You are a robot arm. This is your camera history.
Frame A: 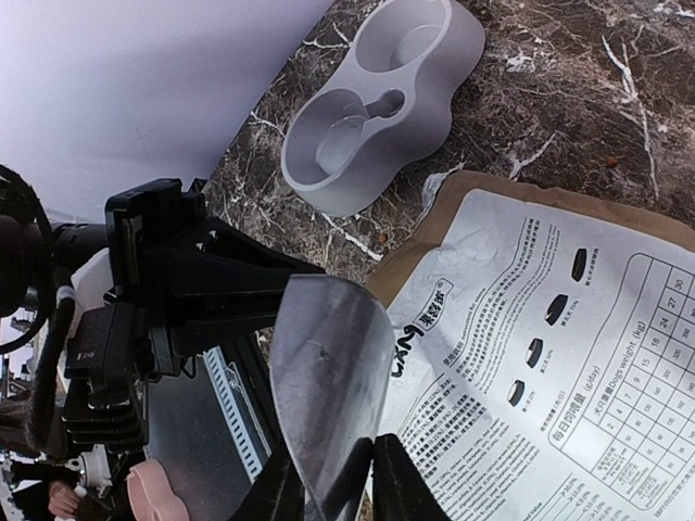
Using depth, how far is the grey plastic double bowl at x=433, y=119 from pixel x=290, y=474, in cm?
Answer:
The segment joining the grey plastic double bowl at x=433, y=119 and pixel x=290, y=474 has a length of 34 centimetres.
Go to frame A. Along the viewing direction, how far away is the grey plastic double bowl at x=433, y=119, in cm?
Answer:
The range from the camera to the grey plastic double bowl at x=433, y=119 is 34 centimetres.
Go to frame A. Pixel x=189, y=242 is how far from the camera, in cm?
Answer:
The image puts pixel x=189, y=242 at a depth of 17 centimetres.
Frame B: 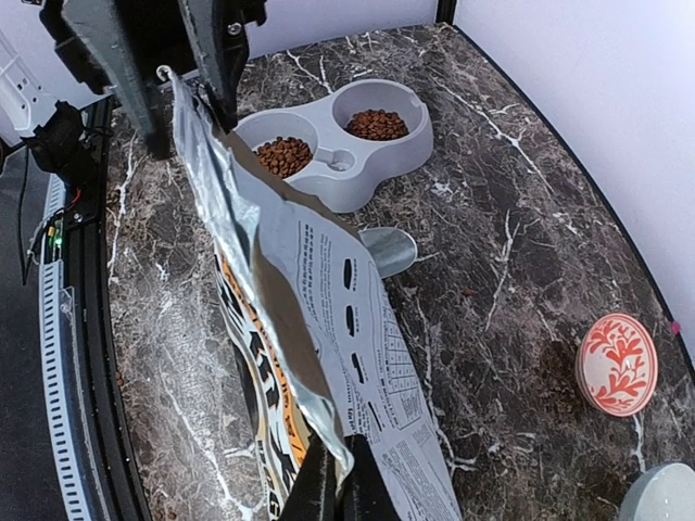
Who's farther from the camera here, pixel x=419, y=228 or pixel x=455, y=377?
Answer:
Of pixel x=419, y=228 and pixel x=455, y=377, the camera is farther from pixel x=419, y=228.
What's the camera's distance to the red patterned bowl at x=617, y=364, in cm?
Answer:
From the lens, the red patterned bowl at x=617, y=364 is about 34 centimetres away.
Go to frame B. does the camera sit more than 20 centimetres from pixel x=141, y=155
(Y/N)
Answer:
Y
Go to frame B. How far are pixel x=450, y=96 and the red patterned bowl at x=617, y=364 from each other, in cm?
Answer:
The Euclidean distance from pixel x=450, y=96 to the red patterned bowl at x=617, y=364 measures 47 centimetres.
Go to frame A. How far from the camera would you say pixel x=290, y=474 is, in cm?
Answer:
The camera is separated from pixel x=290, y=474 by 7 centimetres.
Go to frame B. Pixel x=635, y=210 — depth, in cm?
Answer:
The distance from the camera to pixel x=635, y=210 is 43 centimetres.
